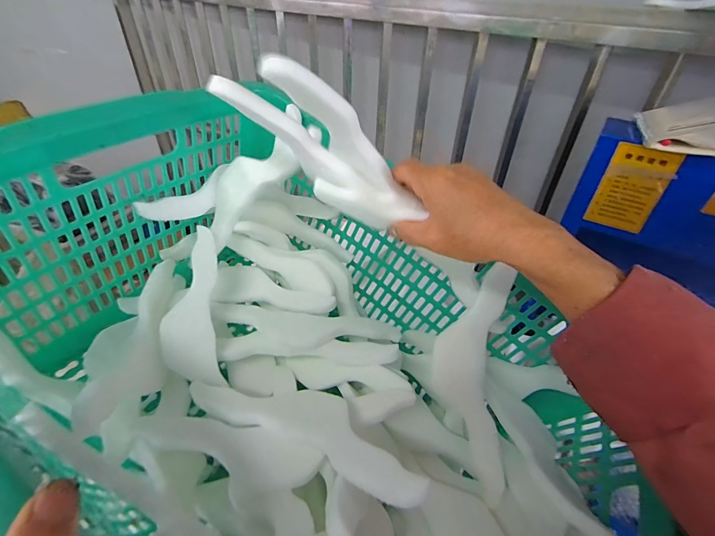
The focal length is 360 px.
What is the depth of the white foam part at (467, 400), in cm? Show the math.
Endpoints: (502, 263), (489, 506)
Actual size ≈ 25.0 cm
Size in pixels = sqrt((502 - 489)^2 + (506 - 263)^2) = 243 px
Depth = focal length * actual size / size in pixels = 360 * 25.0 / 243 = 37.0 cm
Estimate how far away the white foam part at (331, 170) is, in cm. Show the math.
Endpoints: (261, 58), (425, 219)
Actual size ≈ 20.0 cm
Size in pixels = sqrt((425 - 261)^2 + (219 - 58)^2) = 230 px
Depth = focal length * actual size / size in pixels = 360 * 20.0 / 230 = 31.3 cm
